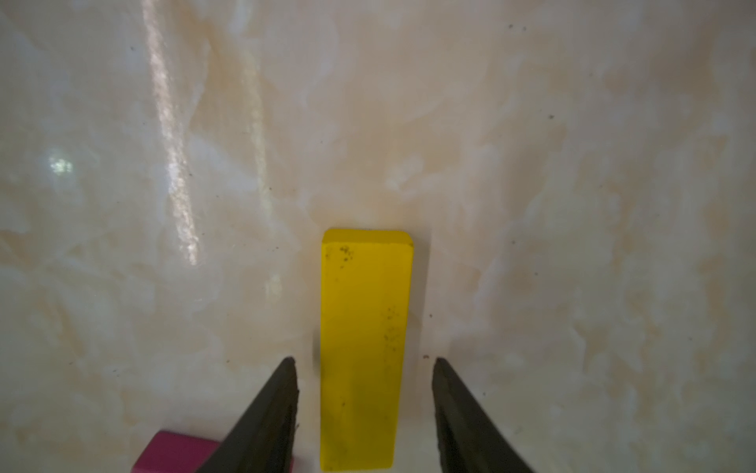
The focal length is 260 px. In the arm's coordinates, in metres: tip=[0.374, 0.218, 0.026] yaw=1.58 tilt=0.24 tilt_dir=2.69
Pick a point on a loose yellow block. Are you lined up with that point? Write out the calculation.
Loose yellow block: at (364, 307)
Spot straight below the gripper: (371, 373)
Offset right in the image ≈ -0.003 m
Offset up in the image ≈ 0.026 m
Image right, in the arm's axes = (cos(yaw), sin(yaw)) = (cos(1.58), sin(1.58)) = (-0.009, 1.000)
Image up, in the arm's axes = (-sin(yaw), cos(yaw)) = (-1.000, -0.009)
Move = offset right · image right + offset up · image up = -0.003 · (-0.009, 1.000) + 0.026 · (-1.000, -0.009) = (-0.026, -0.003) m
Target = tip + move = (0.374, 0.218) + (-0.026, -0.003) = (0.348, 0.215) m
Length of the move = √((-0.026)² + (-0.003)²) = 0.026 m
Lined up (within 0.02 m)? 0.026 ≥ 0.02, so no
